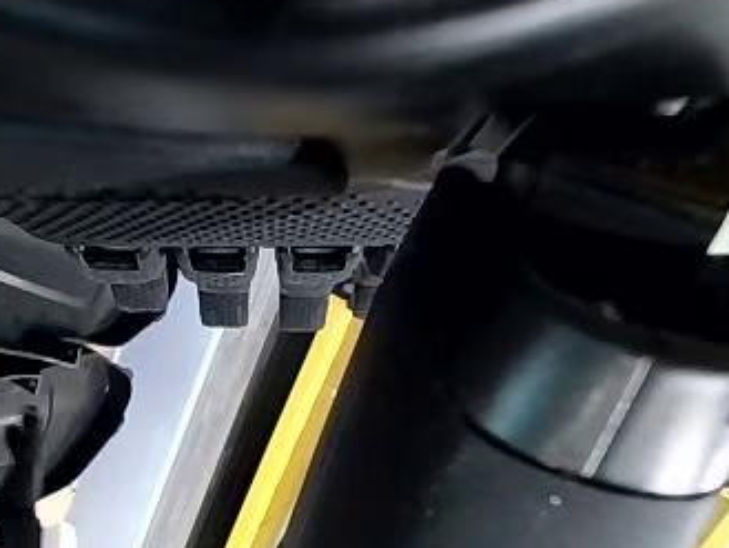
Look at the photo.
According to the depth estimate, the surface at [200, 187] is 69 mm from the camera.
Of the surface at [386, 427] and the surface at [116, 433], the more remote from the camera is the surface at [116, 433].
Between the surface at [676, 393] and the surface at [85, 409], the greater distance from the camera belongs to the surface at [85, 409].
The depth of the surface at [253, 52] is 54 mm.
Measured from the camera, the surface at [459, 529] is 64 mm away.
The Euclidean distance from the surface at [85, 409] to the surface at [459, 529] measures 514 mm.
